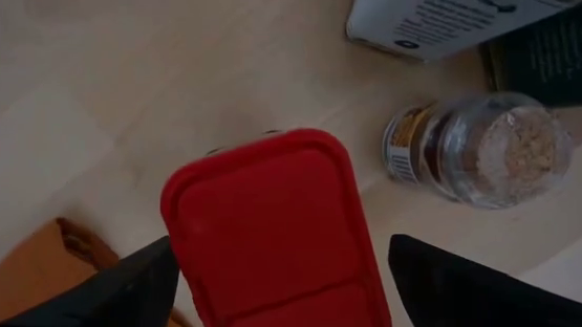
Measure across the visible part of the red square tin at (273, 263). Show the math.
Physical span ≈ 4.6 cm
Edge pixels: (190, 290), (368, 234)
Apparent span = sqrt((368 - 190)^2 + (290 - 234)^2) = 187 px
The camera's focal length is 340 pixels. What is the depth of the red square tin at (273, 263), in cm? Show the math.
Distance from the camera = focal length * physical span / apparent span = 340 * 4.6 / 187 = 8.4 cm
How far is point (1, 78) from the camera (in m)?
0.151
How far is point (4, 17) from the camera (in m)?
0.146
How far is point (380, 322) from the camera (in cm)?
8.7
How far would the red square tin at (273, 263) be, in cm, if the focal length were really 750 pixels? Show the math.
Distance from the camera = focal length * physical span / apparent span = 750 * 4.6 / 187 = 18.4 cm
